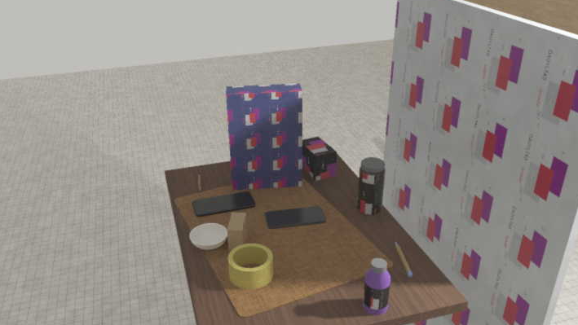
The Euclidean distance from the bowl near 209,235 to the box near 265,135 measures 0.3 meters.
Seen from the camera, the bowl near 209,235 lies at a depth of 1.3 meters.
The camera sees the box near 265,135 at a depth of 1.4 meters.
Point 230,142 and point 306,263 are 0.4 meters apart.
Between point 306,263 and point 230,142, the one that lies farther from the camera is point 230,142.
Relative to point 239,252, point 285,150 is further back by 0.3 meters.
